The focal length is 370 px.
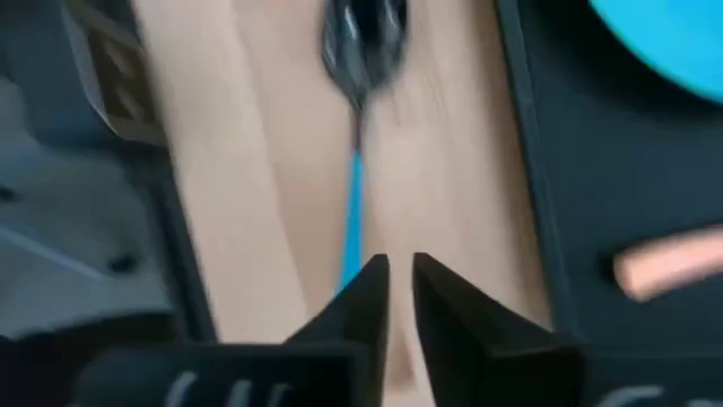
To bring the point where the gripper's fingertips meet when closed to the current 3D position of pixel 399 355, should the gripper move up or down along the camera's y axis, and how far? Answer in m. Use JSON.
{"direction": "down", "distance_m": 0.062}

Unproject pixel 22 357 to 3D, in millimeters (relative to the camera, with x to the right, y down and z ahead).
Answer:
(-163, 73, 174)

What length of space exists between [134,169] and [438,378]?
0.164 meters

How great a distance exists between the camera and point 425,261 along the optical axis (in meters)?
0.098

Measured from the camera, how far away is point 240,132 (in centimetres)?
18.0

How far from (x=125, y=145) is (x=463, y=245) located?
16.3cm

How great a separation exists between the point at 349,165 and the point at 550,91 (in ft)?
0.377

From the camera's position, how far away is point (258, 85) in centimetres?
17.9

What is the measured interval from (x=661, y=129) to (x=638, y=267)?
0.258ft

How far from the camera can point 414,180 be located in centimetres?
19.1

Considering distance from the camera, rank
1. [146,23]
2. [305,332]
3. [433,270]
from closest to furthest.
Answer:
[305,332] → [433,270] → [146,23]

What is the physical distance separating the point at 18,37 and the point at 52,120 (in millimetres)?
29

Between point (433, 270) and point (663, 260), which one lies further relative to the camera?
point (663, 260)

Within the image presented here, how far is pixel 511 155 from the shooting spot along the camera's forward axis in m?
0.194

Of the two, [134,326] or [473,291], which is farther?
[134,326]

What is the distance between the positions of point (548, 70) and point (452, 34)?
5.5 centimetres

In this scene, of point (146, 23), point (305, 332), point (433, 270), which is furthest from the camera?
point (146, 23)

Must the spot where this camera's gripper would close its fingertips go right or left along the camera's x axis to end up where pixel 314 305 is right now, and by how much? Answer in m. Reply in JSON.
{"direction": "left", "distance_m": 0.035}

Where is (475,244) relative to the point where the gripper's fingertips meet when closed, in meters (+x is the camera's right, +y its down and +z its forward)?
(0.050, 0.003, 0.087)

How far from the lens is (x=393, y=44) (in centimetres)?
17.6

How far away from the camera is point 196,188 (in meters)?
0.180

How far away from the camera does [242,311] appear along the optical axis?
18.6 cm

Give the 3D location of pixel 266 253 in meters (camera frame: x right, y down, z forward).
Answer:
(-0.049, 0.025, 0.186)

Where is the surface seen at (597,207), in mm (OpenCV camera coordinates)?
(129, 1, 200)

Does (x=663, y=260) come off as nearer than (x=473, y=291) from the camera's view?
No

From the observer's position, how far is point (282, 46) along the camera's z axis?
0.179m

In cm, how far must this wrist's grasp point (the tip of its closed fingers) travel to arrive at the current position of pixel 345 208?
8.3
